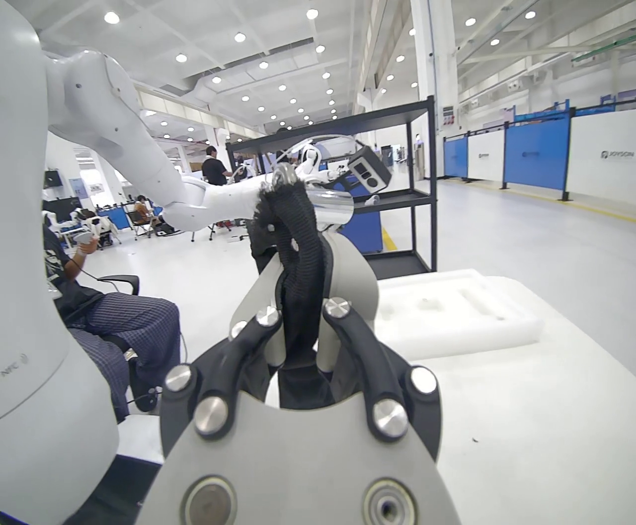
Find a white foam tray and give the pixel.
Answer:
(462, 309)

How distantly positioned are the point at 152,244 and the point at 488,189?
6.34 metres

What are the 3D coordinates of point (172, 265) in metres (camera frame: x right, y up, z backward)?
(-1.798, -0.131, -3.284)

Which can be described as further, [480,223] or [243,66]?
[243,66]

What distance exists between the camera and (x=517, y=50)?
13.300 ft

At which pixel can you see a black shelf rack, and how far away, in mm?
(433, 189), 863 mm

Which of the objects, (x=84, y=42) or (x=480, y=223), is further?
(x=84, y=42)

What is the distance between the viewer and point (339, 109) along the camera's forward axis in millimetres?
5946

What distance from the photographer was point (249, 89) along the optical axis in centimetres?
581.4

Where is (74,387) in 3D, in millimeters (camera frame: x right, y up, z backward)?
(-290, -168, -290)

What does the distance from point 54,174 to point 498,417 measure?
6598 mm

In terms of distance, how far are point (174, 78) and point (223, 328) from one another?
620.1 centimetres

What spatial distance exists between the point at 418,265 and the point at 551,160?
350.8cm

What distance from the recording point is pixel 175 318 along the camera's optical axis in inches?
40.19

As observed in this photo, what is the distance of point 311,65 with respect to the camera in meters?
5.54

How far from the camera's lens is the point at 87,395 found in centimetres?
30.7

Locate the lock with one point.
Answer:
(298, 232)

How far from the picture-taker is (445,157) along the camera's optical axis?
4.91 m

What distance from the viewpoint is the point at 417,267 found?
110.0 cm

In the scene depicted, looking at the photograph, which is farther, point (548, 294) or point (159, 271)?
point (159, 271)
